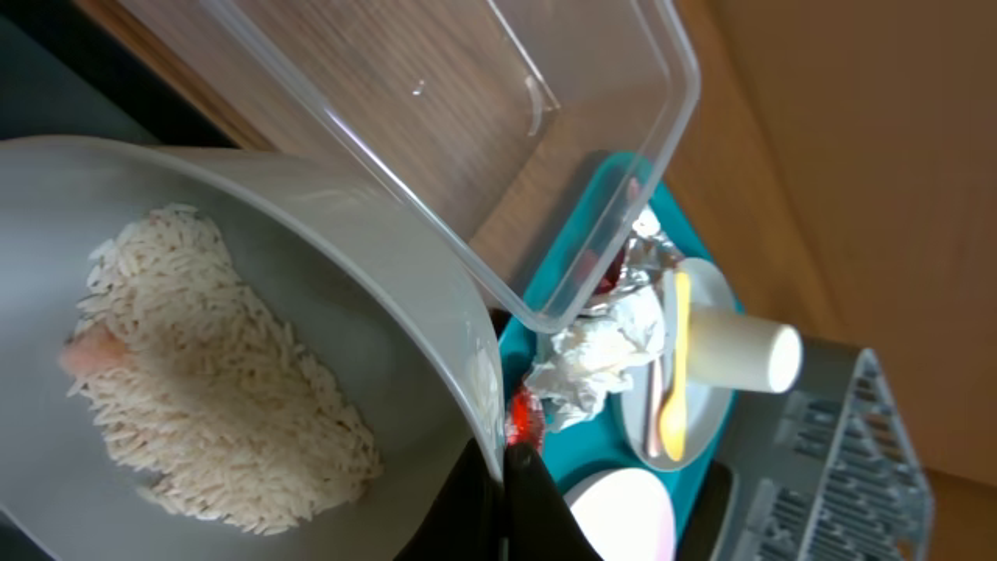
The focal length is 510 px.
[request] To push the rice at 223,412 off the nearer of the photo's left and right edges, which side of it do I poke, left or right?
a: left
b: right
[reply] b
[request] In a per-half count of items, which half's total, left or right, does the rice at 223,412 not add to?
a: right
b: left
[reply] a
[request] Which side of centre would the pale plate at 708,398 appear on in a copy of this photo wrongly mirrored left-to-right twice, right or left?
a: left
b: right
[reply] b
